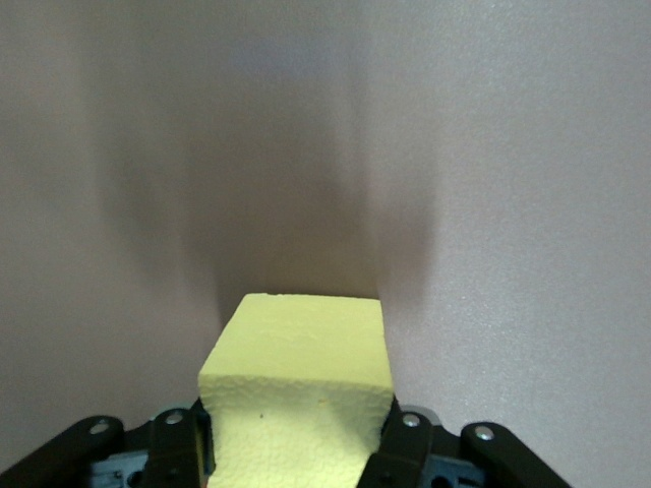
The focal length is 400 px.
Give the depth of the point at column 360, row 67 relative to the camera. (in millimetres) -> 150 mm.
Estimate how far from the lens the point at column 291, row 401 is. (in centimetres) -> 11.3 cm.
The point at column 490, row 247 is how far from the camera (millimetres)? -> 159 mm.
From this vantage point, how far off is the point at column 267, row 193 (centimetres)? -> 16.6 cm.
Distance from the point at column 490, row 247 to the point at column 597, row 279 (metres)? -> 0.044 m.
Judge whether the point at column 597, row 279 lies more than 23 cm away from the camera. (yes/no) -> No.
